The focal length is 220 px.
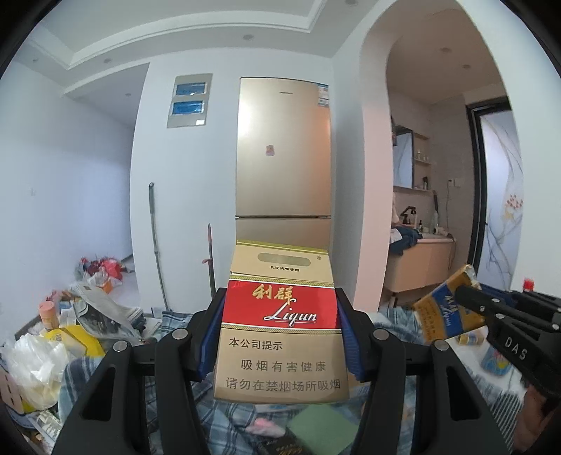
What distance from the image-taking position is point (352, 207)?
4.733ft

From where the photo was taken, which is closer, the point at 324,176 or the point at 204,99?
the point at 324,176

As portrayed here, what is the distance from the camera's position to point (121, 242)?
281.2cm

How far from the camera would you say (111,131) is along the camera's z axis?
226.0cm

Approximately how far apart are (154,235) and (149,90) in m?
1.289

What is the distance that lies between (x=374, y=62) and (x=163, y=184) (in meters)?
1.899

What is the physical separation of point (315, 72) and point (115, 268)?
10.637 feet

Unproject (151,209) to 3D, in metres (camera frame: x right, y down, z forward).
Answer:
(-1.018, -0.211, 1.479)

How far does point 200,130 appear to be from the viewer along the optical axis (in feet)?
4.759

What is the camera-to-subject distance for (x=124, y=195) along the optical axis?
9.399 feet

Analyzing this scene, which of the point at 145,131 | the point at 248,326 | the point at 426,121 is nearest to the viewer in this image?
the point at 248,326

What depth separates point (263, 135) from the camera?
3.473 feet

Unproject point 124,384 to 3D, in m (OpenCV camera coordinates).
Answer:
(-0.048, 0.046, 0.041)

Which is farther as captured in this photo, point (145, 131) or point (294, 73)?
point (294, 73)

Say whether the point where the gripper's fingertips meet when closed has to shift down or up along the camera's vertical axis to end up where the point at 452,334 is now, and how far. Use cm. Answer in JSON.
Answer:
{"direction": "down", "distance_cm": 5.8}

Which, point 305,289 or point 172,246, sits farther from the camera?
point 172,246

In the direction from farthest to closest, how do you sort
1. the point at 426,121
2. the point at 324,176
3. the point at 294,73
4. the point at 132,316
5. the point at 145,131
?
the point at 426,121 > the point at 294,73 > the point at 145,131 > the point at 324,176 > the point at 132,316

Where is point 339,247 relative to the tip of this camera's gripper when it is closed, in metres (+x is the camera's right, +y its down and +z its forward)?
(0.467, 0.059, 1.537)

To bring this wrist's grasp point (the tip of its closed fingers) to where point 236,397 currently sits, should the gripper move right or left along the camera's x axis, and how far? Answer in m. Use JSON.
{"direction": "left", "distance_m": 0.017}

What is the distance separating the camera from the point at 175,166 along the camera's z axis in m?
1.469

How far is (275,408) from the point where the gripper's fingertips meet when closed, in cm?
26.6

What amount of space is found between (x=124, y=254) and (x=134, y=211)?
2.032 meters

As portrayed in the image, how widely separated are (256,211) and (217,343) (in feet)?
3.478

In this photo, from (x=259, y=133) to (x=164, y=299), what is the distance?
1530 mm

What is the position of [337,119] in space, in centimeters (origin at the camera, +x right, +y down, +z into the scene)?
(47.7, -98.0, 158.2)

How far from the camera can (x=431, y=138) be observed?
1.749 m

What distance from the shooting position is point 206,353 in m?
0.068
